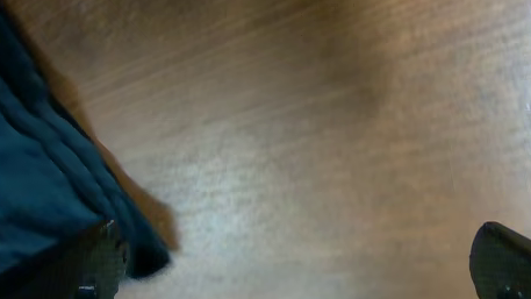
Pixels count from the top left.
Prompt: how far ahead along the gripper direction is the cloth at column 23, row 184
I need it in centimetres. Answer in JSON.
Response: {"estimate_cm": 8.8}

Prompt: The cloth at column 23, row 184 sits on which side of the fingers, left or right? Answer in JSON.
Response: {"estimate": "left"}

